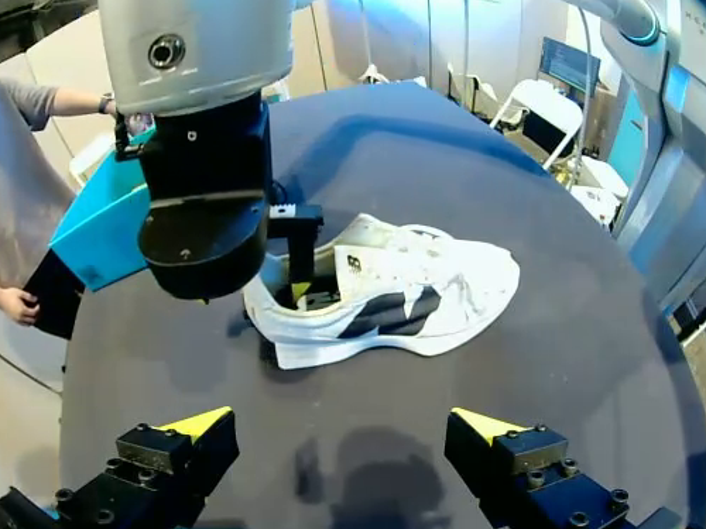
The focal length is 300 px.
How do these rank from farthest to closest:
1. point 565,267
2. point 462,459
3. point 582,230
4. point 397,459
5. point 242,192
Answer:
point 582,230
point 565,267
point 397,459
point 242,192
point 462,459

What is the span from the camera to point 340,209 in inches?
18.07

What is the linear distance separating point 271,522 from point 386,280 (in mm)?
252

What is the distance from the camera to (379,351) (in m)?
0.30

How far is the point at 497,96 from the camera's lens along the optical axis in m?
2.05

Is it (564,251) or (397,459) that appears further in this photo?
(564,251)

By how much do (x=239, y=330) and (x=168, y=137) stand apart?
0.26 meters

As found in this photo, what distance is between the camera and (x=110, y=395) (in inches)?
10.89

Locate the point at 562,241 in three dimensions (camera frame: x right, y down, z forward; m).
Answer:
(0.327, -0.046, 0.384)

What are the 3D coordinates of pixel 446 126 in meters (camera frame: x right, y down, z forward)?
(0.227, -0.341, 0.648)

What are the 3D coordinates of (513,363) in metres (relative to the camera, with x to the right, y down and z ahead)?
(0.174, 0.101, 0.276)

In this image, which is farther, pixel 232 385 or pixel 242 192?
pixel 232 385

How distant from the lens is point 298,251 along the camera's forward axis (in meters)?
0.24

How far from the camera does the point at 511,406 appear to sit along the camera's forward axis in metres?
0.24

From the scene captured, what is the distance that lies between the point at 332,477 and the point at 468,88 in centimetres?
213.4

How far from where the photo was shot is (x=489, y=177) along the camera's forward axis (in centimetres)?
49.8

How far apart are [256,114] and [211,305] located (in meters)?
0.29

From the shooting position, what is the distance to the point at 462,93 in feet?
5.78

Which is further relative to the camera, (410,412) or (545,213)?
(545,213)

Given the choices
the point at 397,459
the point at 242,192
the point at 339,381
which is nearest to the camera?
the point at 242,192

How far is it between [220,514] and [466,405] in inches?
10.65

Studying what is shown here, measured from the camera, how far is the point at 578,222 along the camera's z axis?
0.41 m

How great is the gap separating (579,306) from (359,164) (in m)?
0.44
